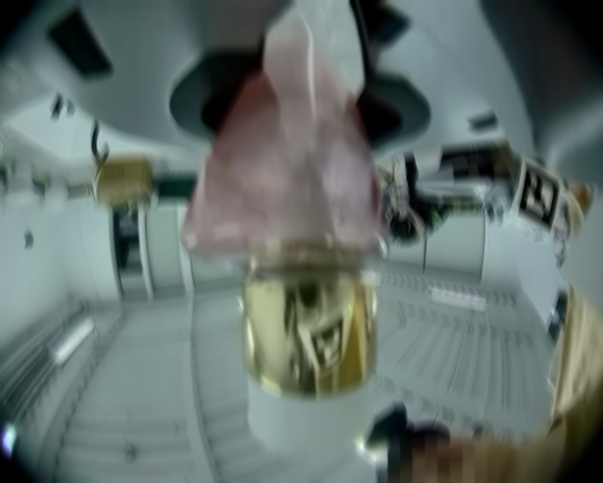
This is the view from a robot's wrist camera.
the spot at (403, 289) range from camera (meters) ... 3.95
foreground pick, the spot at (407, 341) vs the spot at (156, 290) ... spot at (407, 341)
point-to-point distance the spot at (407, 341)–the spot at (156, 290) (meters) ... 5.03
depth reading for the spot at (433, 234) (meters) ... 4.07
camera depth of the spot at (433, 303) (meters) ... 2.78
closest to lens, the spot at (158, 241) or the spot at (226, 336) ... spot at (226, 336)
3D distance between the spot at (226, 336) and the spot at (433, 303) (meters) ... 4.25
